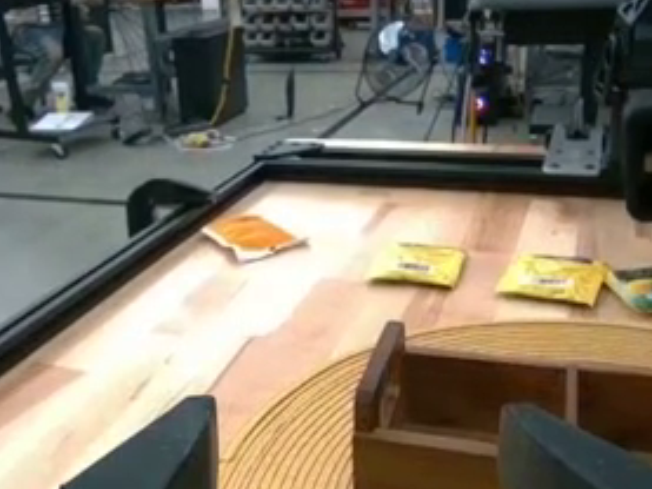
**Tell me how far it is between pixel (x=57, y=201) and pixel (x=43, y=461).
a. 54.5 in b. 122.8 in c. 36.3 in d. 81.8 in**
b

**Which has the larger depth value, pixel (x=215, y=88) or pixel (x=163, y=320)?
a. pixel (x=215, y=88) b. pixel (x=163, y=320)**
a

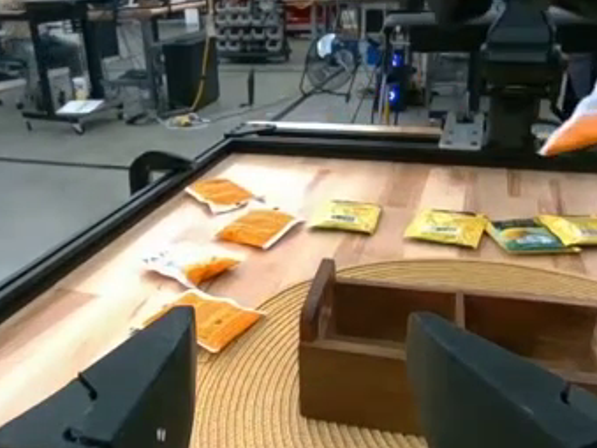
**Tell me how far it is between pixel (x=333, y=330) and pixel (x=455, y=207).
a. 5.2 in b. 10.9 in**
b

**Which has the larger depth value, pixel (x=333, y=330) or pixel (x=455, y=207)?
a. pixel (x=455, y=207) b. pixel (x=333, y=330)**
a

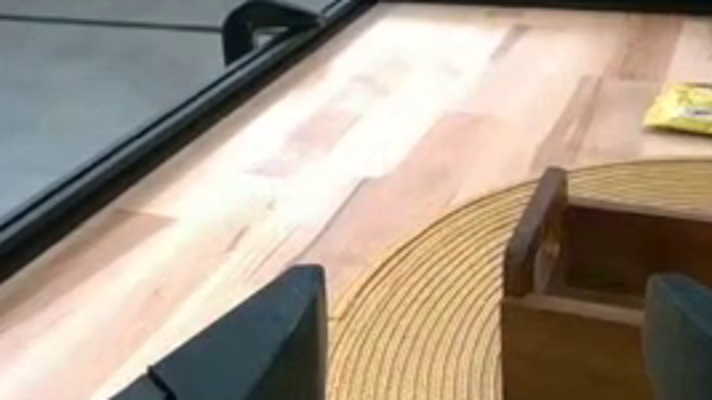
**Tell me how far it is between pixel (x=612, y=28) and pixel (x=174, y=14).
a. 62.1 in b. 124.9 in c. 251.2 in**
b

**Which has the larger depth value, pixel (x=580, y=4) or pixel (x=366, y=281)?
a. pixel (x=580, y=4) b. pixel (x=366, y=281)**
a

